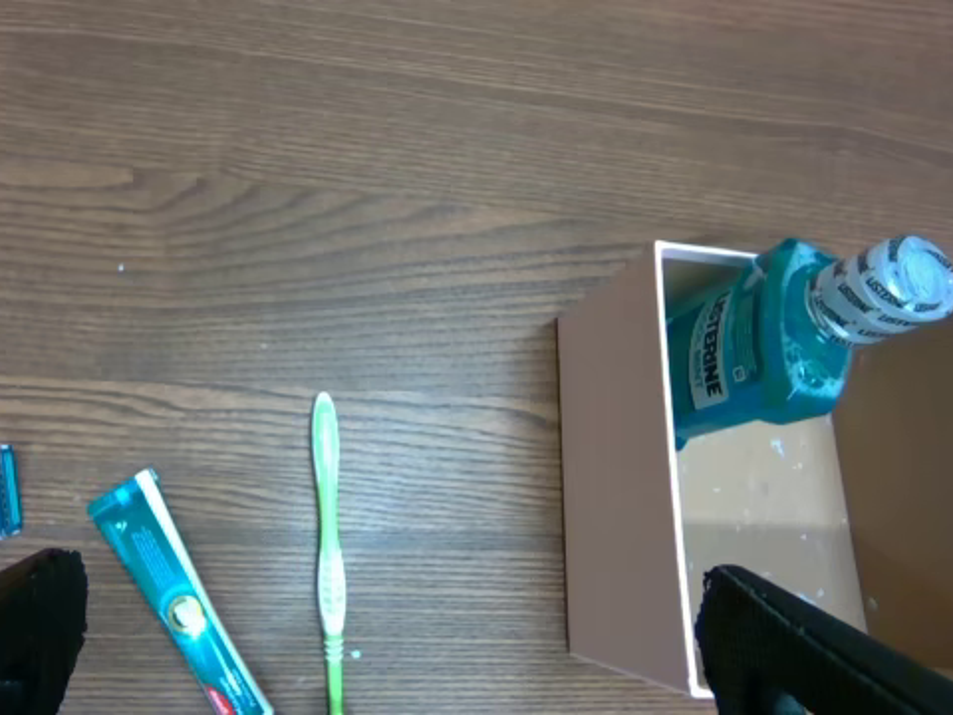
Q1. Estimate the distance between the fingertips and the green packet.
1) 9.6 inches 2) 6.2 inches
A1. 1

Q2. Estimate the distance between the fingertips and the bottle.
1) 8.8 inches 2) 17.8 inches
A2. 1

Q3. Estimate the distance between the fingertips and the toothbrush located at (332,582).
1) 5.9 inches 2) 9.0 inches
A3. 2

